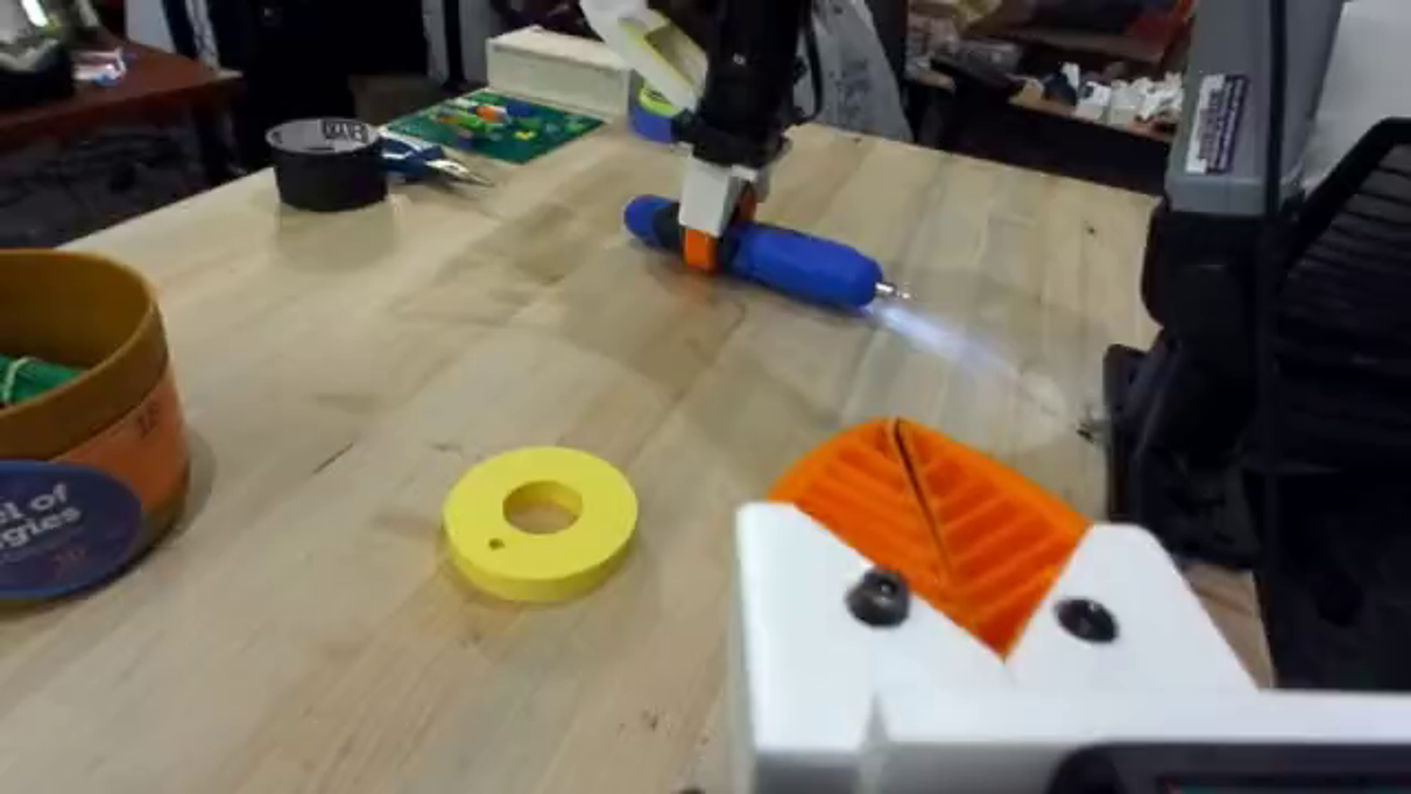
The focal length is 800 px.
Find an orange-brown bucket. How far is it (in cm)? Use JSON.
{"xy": [95, 459], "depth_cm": 30.3}
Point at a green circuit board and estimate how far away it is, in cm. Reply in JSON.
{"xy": [516, 135], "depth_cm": 81.6}
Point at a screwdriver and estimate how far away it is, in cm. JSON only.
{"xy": [805, 265], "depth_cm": 56.6}
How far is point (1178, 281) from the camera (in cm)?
39.3
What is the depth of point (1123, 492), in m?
0.436
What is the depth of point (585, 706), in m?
0.312
